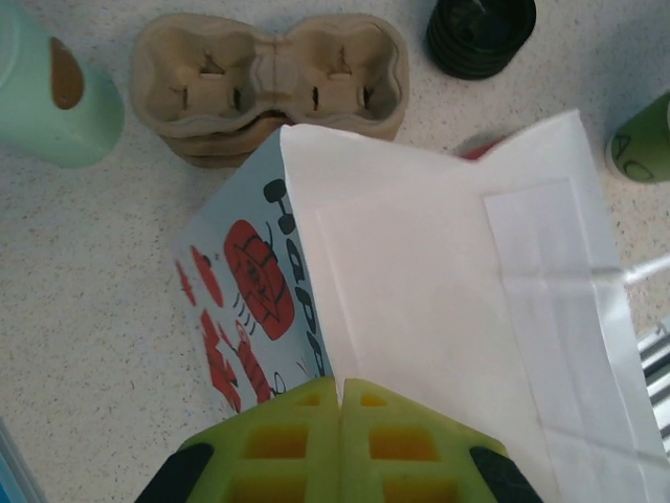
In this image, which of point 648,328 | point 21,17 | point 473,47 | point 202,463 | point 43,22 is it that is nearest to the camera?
point 202,463

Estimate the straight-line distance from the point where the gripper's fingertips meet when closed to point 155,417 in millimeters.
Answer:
379

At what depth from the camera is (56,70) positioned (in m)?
0.326

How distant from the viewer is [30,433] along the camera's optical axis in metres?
0.404

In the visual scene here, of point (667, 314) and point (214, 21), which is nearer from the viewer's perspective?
point (214, 21)

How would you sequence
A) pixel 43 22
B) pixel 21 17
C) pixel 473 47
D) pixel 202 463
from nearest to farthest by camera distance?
pixel 202 463, pixel 21 17, pixel 473 47, pixel 43 22

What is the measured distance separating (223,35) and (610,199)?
0.389 meters

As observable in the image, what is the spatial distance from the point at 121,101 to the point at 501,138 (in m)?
0.394

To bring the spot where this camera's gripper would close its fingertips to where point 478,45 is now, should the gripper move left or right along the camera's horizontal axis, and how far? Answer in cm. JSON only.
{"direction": "right", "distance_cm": 13.1}

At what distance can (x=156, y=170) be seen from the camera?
41.8 centimetres

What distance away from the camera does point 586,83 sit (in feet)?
1.341

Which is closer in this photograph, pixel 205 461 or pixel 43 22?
pixel 205 461

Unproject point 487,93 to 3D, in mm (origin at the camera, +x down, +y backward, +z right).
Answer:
(-159, -412, 155)

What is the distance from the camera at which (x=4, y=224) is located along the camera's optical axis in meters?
0.420

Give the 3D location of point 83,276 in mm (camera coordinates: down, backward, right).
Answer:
(26, -413, -257)

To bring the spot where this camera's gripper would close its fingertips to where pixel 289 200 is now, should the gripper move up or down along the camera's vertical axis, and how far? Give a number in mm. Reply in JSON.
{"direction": "up", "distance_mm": 44}

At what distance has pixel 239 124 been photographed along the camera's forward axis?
0.305 metres

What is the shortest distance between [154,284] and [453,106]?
353mm

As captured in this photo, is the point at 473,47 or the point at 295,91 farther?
the point at 473,47

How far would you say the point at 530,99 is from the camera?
0.410m

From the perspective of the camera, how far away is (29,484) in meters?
0.401

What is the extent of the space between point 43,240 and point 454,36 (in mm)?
449

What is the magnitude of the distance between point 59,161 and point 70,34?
0.148 meters

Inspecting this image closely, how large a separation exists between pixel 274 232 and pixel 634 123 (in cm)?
40.4

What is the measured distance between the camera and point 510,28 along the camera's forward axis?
0.374 m

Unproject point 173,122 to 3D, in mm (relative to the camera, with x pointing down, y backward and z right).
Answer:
(-97, -307, -122)

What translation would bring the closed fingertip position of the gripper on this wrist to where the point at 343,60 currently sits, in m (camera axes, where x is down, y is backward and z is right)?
(-0.197, -0.255, 0.006)
